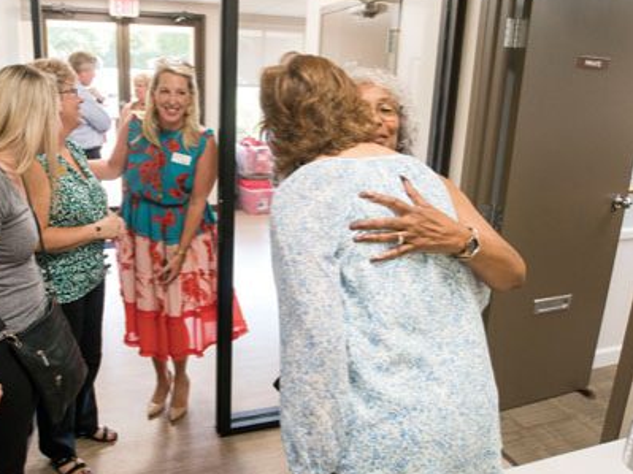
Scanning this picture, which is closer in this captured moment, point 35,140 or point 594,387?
point 35,140

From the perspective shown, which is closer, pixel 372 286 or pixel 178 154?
pixel 372 286

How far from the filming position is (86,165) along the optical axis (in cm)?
179

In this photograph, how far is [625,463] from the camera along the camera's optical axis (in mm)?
1213

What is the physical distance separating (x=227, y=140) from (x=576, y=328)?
81.8 inches

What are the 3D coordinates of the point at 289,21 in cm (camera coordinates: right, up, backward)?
(-37, 283, -688)

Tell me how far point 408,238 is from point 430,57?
1.73 metres

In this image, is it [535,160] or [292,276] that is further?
[535,160]

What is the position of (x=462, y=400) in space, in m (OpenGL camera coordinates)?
(0.25, -0.29, -0.99)

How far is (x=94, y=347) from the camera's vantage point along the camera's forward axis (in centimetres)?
200

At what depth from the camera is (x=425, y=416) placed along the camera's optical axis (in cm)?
96

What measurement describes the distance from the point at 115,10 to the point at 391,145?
542 centimetres

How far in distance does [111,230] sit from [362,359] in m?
1.18

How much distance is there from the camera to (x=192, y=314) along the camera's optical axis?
2248mm

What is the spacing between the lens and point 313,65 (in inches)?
41.4

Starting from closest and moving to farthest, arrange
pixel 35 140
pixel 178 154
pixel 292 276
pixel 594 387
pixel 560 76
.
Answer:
pixel 292 276
pixel 35 140
pixel 178 154
pixel 560 76
pixel 594 387

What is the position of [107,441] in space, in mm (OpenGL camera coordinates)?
(-906, -881, -2226)

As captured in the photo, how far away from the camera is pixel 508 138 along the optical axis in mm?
2394

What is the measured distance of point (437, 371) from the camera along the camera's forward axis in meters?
0.98

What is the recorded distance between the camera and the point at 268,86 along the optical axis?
3.49 ft

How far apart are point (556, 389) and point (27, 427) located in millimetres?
2555

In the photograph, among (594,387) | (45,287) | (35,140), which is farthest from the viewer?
(594,387)

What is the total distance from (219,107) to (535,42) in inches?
53.0
